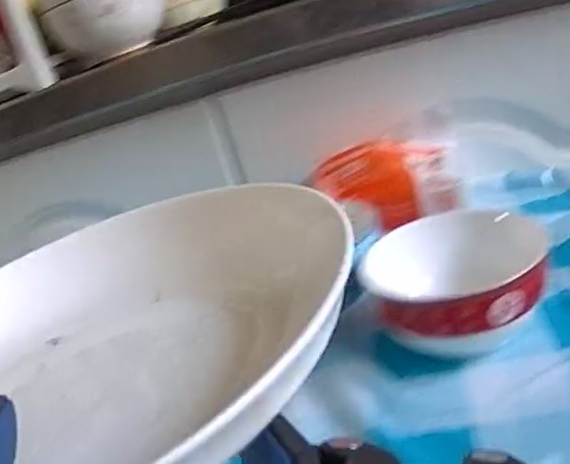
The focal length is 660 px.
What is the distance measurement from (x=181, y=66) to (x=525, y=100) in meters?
0.298

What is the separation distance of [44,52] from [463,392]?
488mm

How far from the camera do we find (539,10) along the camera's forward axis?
1.672 feet

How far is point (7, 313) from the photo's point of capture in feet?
0.677

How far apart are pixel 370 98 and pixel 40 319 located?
41.2 centimetres

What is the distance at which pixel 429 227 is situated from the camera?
1.360ft

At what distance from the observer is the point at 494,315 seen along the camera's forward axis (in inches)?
12.88

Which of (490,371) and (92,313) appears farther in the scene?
(490,371)

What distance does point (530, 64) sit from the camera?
529 millimetres

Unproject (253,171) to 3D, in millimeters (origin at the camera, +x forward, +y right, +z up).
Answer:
(602, -28, 55)

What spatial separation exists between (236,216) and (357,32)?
0.363 m

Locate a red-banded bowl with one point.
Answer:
[455, 281]

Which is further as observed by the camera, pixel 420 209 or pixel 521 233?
pixel 420 209

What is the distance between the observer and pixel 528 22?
515mm

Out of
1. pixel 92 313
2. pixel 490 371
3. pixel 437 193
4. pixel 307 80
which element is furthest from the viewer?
pixel 307 80

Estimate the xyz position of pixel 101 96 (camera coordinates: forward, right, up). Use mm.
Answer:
(574, -162, 123)

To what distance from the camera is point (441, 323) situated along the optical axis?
332 mm

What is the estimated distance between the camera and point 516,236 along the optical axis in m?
0.376
